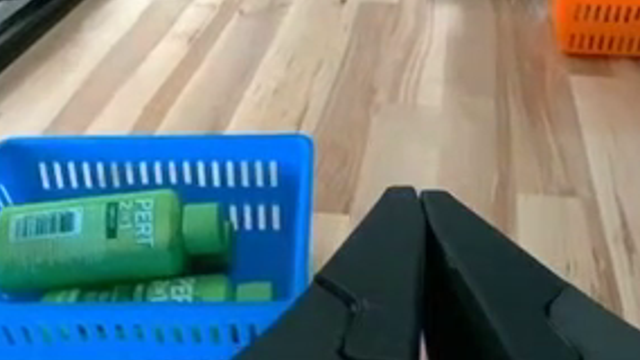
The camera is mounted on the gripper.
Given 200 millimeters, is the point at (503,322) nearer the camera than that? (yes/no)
yes
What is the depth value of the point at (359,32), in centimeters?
58.8
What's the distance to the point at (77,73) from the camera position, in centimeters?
54.5
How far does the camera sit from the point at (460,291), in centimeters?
7.9
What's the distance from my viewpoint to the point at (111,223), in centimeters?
32.5
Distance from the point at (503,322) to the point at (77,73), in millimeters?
525
